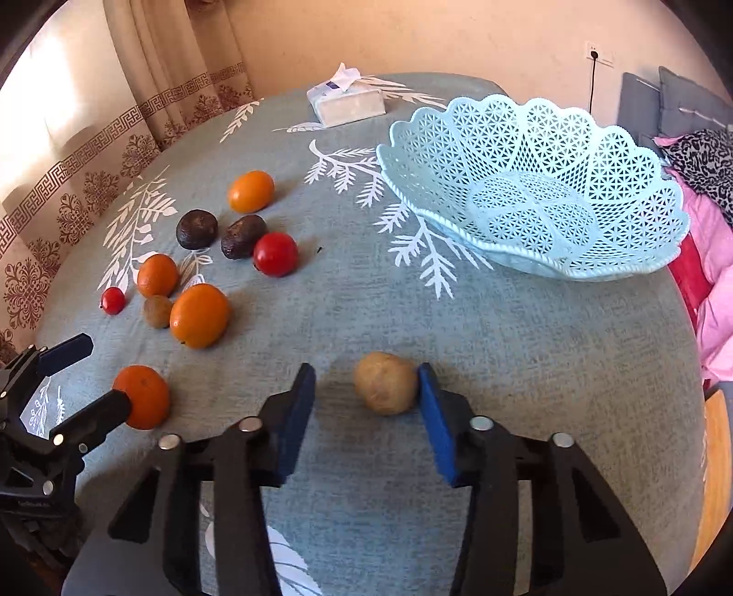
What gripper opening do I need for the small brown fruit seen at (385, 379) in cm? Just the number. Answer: 2.6
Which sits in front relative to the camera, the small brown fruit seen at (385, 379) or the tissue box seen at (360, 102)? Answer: small brown fruit
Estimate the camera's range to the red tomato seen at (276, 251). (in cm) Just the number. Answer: 16.9
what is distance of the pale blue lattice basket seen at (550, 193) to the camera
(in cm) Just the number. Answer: 17.3
